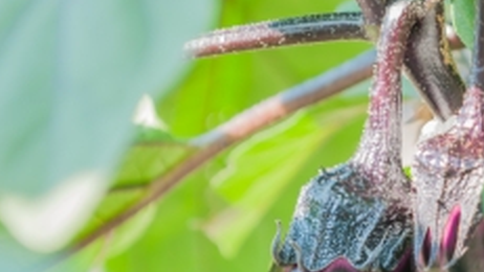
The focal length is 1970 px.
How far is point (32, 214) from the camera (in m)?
0.365
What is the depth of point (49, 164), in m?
0.367
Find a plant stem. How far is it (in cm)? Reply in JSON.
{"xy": [233, 139], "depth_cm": 65.6}
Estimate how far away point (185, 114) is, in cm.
83.0
